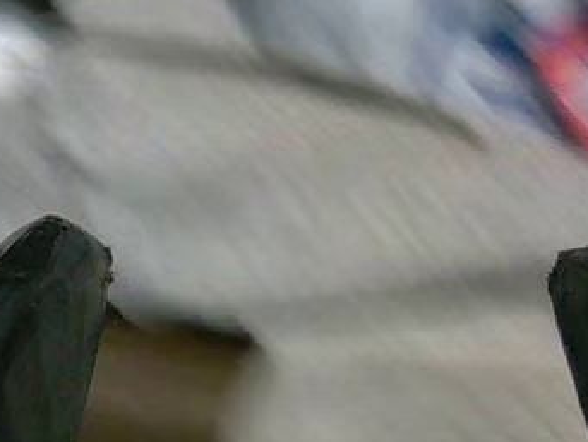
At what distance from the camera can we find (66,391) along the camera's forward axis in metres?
0.082

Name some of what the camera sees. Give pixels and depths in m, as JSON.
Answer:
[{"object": "grey cloth", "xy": [328, 215], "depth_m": 0.195}]

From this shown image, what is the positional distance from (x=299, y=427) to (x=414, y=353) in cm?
3.5

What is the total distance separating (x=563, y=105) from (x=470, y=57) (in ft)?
0.118

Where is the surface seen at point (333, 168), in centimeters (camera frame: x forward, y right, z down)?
(20.6, 1.1, -1.5)

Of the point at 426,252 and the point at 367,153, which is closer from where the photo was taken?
the point at 426,252

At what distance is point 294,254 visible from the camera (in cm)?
18.8

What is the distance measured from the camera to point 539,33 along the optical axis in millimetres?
241

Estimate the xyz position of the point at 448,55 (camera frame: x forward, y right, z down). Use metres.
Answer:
(0.251, 0.055, -0.059)

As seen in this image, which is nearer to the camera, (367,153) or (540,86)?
(367,153)

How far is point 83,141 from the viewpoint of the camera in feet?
0.630

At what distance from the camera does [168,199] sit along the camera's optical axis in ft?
0.614

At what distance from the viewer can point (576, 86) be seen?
0.790 feet

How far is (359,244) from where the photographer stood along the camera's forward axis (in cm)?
19.2

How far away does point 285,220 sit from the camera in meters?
0.192

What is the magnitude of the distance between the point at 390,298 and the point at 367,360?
0.017 metres

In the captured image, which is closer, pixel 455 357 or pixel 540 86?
pixel 455 357

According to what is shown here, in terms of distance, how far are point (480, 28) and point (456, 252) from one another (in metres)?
0.098
